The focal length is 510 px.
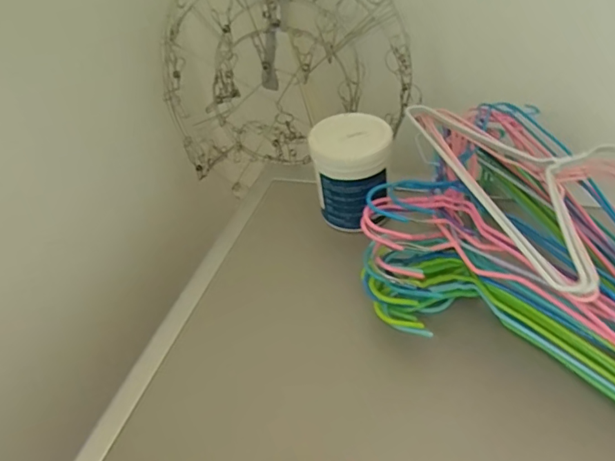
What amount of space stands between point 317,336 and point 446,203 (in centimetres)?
24.2

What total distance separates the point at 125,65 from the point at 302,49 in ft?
0.88

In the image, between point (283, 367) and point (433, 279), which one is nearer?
point (433, 279)

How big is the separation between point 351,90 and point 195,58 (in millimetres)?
227

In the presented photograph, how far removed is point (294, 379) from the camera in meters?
0.61

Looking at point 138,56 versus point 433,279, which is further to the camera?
point 138,56

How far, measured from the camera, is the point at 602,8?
0.79 m

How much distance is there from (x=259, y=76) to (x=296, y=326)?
355 millimetres

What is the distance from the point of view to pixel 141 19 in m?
0.69

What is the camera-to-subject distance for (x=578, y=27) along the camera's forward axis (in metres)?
0.81

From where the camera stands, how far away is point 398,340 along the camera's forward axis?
60.0 cm

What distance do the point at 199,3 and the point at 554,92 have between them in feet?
2.01

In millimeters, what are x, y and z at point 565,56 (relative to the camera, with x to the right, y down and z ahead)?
(443, -298, 840)

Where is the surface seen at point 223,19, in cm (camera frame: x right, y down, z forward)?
(-11.1, -28.2, 68.5)

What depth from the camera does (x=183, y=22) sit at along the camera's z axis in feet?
2.29

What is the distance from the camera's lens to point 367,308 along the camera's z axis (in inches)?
24.47

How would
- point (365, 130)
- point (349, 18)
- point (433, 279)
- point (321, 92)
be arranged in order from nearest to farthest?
point (433, 279) → point (365, 130) → point (349, 18) → point (321, 92)

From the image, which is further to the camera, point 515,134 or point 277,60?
point 277,60

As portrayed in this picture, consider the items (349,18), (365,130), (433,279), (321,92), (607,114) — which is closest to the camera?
(433,279)

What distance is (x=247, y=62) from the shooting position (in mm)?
725

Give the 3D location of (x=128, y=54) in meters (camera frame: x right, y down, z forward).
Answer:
(-0.255, -0.251, 0.741)

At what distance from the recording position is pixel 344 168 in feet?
1.85

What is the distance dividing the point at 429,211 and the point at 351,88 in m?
0.31
